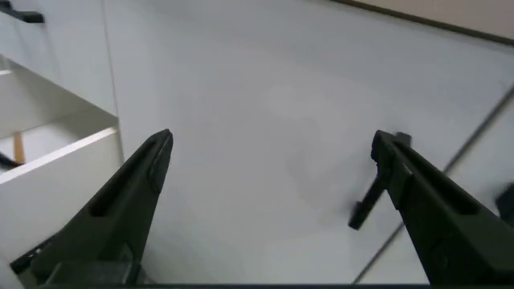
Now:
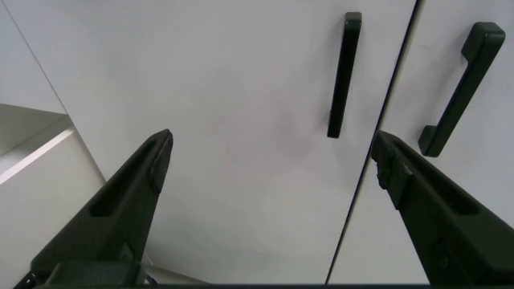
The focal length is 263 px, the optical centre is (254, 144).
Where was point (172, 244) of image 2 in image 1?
[164, 259]
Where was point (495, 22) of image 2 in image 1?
out of view
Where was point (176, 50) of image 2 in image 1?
[235, 105]
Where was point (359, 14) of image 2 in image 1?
[410, 137]
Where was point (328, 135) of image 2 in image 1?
[349, 224]
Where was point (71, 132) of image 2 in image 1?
[113, 132]
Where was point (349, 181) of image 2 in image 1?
[356, 268]
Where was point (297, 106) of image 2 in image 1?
[328, 188]
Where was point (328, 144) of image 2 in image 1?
[345, 230]
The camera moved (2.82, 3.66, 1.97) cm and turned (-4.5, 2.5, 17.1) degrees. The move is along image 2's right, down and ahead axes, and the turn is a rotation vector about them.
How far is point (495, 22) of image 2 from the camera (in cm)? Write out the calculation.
Match in image 1: out of view, so can't triangulate
Depth ≈ 16.1 cm
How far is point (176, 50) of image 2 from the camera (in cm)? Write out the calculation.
Match in image 1: (235, 105)
Lens distortion: small
With the camera's turn undone = (235, 105) rotated by (4.5, -2.5, -17.1) degrees = (209, 93)
Parallax in y = 93 - 50 = 43 px
Pixels from centre = 93 - 144 = -51 px
Depth = (focal length · move down - pixels from centre · move ahead) / parallax = (263 · 3.66 - (-51) · 1.97) / 43 = (962.58 - (-100.47)) / 43 = 1063.05 / 43 = 24.7 cm
